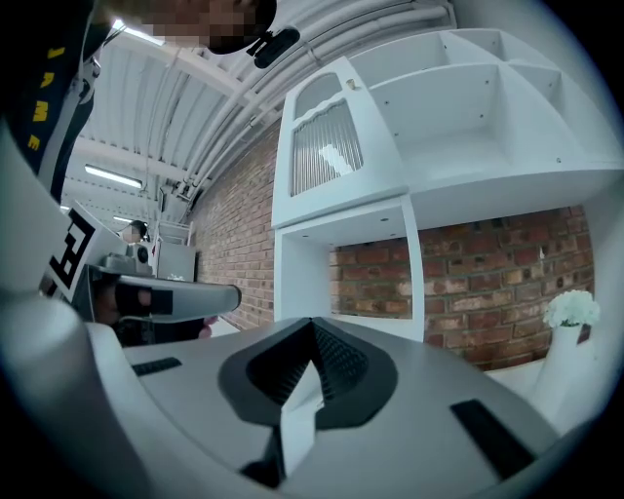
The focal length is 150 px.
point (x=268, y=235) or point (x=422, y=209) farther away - Point (x=268, y=235).
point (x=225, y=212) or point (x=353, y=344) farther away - Point (x=225, y=212).
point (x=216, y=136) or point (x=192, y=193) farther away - Point (x=192, y=193).
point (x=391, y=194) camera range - 20cm.
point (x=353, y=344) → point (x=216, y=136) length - 238cm.
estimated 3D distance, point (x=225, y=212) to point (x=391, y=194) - 160cm.
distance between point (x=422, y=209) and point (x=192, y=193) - 315cm.
